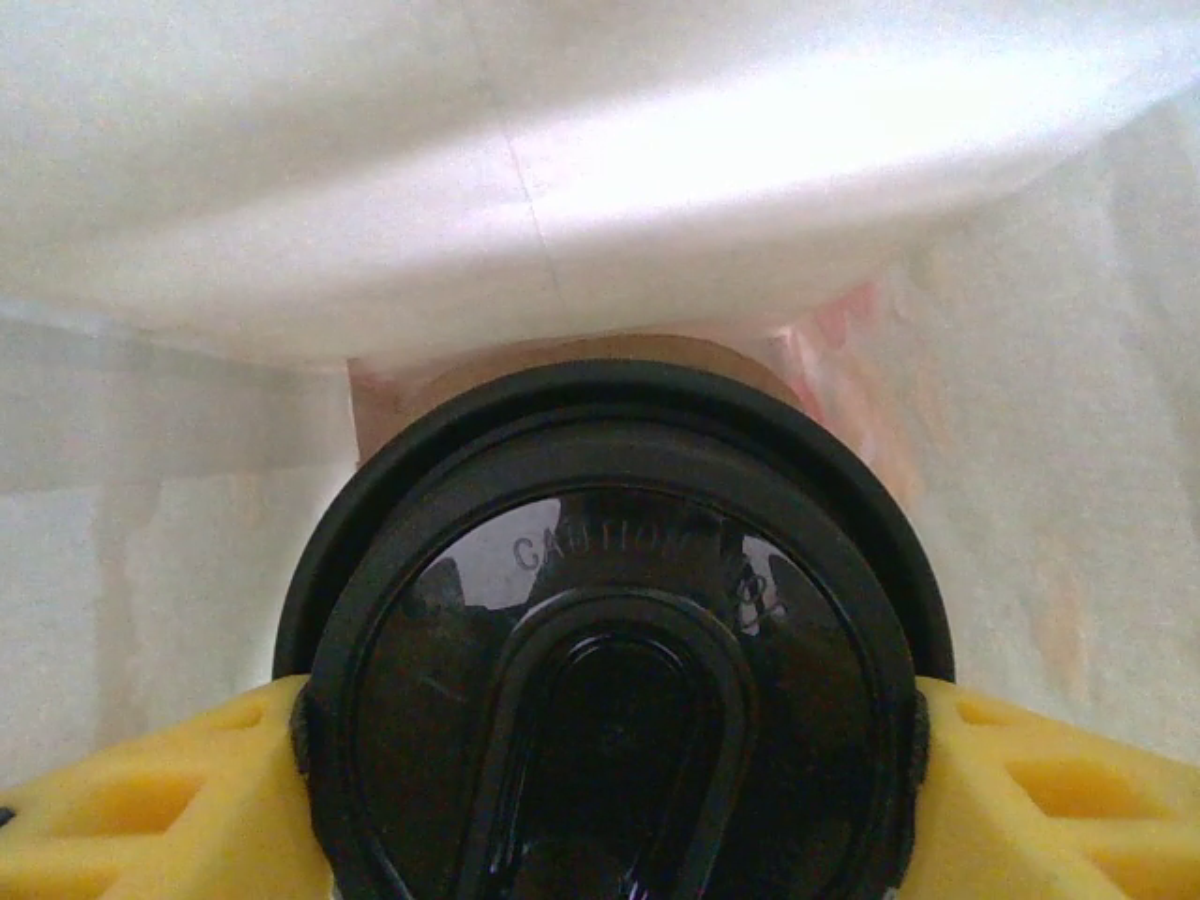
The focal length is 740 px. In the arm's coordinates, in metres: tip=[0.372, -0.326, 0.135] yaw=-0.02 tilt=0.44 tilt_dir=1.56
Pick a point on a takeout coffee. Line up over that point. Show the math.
Takeout coffee: pixel (612, 565)
Spot straight below the gripper: (613, 723)
Gap right in the image ≈ 0.001 m
Gap up in the image ≈ 0.022 m
Image right, in the arm's axes = (cos(yaw), sin(yaw)) = (cos(-0.02), sin(-0.02)) = (1.000, -0.020)
Image up, in the arm's axes = (-sin(yaw), cos(yaw)) = (0.020, 1.000)
Move = gap right * image right + gap up * image up = 0.001 * (1.000, -0.020) + 0.022 * (0.020, 1.000) = (0.001, 0.022) m
Goal = tip + move = (0.372, -0.326) + (0.001, 0.022) = (0.373, -0.304) m
Distance to move = sqrt(0.001^2 + 0.022^2) = 0.022 m
Lined up already (within 0.02 m)? 0.022 >= 0.02, so no
